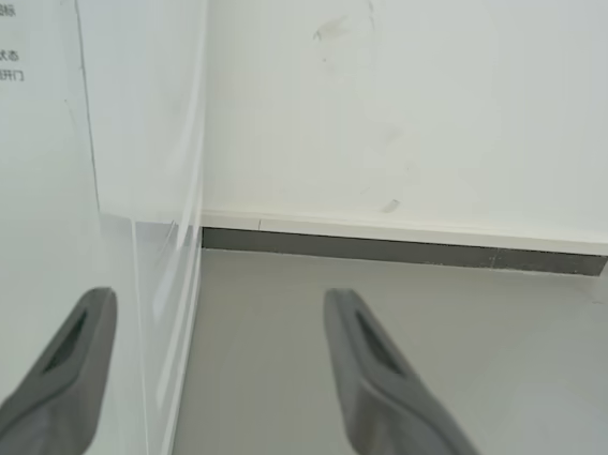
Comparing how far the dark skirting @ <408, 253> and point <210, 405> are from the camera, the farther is the dark skirting @ <408, 253>.
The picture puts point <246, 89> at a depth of 806 millimetres.
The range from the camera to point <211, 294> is 829 millimetres.
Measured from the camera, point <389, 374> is 88 millimetres away.
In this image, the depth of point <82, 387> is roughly 80 millimetres.
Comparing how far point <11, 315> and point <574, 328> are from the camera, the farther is point <574, 328>.
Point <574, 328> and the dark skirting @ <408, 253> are 273 millimetres apart.
